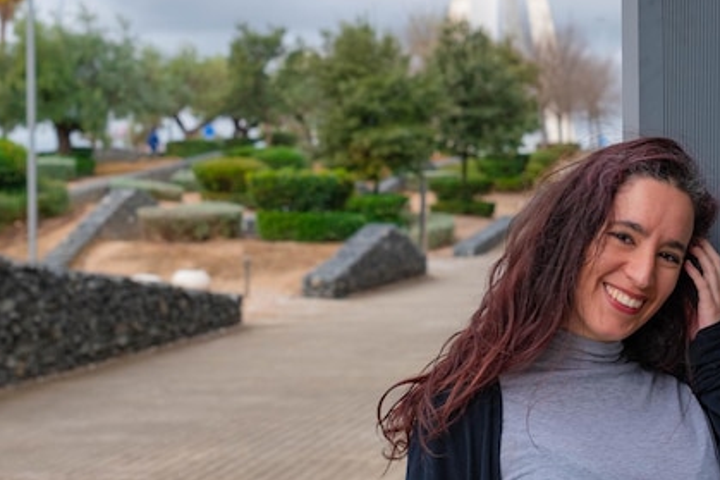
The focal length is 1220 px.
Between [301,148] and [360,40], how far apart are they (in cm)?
957

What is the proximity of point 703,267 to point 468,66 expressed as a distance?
3368 cm

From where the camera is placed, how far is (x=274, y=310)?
18293mm

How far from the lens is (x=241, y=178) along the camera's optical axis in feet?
106

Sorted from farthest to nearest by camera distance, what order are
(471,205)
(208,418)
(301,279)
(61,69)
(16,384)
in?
(61,69)
(471,205)
(301,279)
(16,384)
(208,418)

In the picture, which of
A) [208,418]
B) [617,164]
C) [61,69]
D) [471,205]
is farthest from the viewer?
[61,69]

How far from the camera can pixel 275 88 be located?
164 feet

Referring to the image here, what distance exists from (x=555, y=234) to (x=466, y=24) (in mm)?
36481

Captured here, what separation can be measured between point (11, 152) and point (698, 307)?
27208mm

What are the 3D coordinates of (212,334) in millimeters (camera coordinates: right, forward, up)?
(-1855, 15396, -1186)

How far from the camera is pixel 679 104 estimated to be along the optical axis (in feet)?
6.66

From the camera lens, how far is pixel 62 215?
91.7 ft

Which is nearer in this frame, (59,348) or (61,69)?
(59,348)

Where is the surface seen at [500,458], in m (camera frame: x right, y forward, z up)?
(0.20, 1.76, -0.31)

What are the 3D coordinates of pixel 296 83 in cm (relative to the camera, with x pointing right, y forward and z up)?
(-253, 4850, 621)

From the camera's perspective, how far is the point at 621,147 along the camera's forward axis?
184cm

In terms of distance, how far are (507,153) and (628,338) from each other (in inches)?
1424

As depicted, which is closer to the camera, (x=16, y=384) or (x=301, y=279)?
(x=16, y=384)

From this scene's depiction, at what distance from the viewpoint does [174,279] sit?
1994 centimetres

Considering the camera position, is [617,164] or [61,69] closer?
[617,164]

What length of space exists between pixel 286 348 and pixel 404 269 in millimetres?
8454

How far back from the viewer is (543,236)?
1828 millimetres

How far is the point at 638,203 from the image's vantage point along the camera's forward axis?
1.81 m
